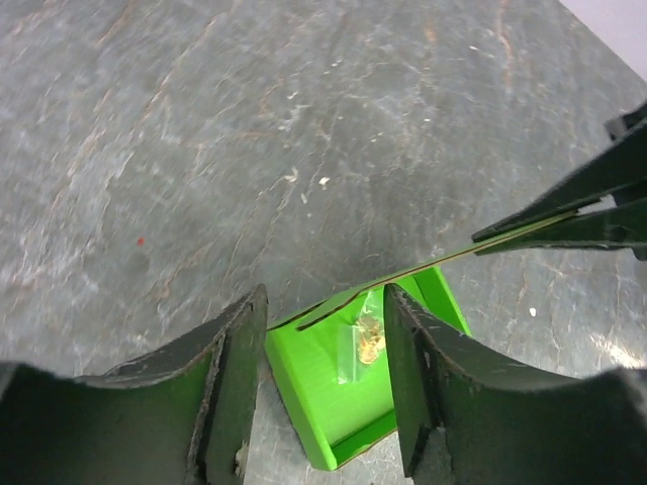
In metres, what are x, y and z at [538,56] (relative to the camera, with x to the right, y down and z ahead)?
(0.251, -0.226, 0.472)

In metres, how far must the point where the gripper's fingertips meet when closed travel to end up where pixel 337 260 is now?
0.126

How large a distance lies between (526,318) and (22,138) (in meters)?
0.370

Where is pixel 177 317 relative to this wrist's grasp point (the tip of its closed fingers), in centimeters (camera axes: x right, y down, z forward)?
(-8.4, 2.3, 7.5)

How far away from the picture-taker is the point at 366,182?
1.009ft

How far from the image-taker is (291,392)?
0.214 meters

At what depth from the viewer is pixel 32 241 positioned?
0.689 ft

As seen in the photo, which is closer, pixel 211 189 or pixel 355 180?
pixel 211 189

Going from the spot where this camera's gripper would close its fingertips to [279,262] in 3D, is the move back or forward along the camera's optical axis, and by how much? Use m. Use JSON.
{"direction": "forward", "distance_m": 0.109}

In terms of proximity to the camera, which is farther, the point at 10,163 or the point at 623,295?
the point at 623,295

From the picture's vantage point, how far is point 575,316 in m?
0.342

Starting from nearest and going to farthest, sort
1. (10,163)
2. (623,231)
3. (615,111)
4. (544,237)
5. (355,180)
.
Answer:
(623,231) < (544,237) < (10,163) < (355,180) < (615,111)

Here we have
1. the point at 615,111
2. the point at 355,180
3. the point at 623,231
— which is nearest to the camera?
the point at 623,231

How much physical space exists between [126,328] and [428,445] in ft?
0.606

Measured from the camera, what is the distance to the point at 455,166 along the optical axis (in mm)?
351

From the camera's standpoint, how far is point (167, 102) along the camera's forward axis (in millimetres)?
268

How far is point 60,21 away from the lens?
0.851 feet

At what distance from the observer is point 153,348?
0.214 m

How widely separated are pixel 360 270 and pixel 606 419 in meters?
0.244

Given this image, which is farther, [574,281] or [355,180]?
[574,281]

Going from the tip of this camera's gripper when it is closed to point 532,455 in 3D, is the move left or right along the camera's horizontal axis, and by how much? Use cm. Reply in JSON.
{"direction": "right", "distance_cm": 2.6}

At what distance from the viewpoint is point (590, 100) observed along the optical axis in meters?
0.481

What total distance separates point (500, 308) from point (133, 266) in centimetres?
26.6

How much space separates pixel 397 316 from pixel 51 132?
23.6 centimetres

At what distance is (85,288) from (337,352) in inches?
5.83

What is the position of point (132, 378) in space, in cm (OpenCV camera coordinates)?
(-3.3, 2.3, 6.6)

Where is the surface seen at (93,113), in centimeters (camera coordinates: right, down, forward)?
(-14.8, -8.2, 24.7)
